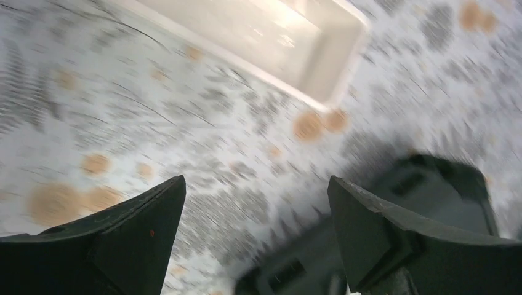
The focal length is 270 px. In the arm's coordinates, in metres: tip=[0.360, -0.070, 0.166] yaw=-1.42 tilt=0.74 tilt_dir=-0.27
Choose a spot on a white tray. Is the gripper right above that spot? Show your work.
White tray: pixel (292, 41)
Where the gripper would land: (211, 139)
Error right in the picture ≈ 0.092 m
Error up in the picture ≈ 0.106 m
Picture right, in the arm's axes = (cos(yaw), sin(yaw)) = (cos(-1.42), sin(-1.42)) = (0.150, -0.989)
Picture up, in the arm's axes = (-sin(yaw), cos(yaw)) = (0.989, 0.150)
Move = error right * picture right + error up * picture up = 0.092 * (0.150, -0.989) + 0.106 * (0.989, 0.150) = (0.119, -0.075) m
Goal = tip + move = (0.360, -0.070) + (0.119, -0.075) = (0.479, -0.145) m
Length of the move = sqrt(0.119^2 + (-0.075)^2) = 0.141 m
Lined up (within 0.02 m)? 0.141 >= 0.02, so no
